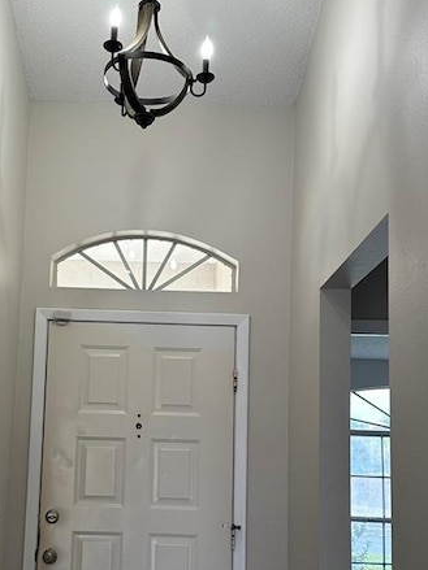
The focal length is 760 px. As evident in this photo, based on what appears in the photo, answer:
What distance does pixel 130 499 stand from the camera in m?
3.41

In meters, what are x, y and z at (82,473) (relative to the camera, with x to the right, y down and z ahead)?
(-0.61, 0.87, 3.42)

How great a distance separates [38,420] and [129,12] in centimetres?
181

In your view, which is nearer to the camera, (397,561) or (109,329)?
(397,561)

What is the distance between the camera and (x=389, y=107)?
7.08 feet

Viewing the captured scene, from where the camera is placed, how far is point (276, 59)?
3.59m

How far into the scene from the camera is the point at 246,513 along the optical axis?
3.43 metres

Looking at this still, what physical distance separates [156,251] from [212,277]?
30 centimetres

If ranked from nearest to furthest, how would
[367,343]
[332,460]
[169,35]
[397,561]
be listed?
[397,561], [332,460], [169,35], [367,343]

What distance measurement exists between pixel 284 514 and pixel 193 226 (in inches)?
56.5

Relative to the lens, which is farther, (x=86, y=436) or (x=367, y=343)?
(x=367, y=343)

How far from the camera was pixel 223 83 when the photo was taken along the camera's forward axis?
3.76m

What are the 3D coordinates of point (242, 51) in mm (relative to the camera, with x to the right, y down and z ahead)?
(118, -1024, 3518)

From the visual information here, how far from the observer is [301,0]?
10.7 feet

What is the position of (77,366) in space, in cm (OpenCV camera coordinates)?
(-64, 39, 353)

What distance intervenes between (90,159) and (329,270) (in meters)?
1.50

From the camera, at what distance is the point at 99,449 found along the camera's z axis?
3.45 metres

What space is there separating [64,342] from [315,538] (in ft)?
4.85

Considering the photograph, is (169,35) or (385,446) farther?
(385,446)

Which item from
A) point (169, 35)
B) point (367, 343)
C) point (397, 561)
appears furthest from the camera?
point (367, 343)

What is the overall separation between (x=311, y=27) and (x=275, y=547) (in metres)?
2.28

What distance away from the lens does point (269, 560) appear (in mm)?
3387

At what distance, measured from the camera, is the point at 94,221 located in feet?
12.2
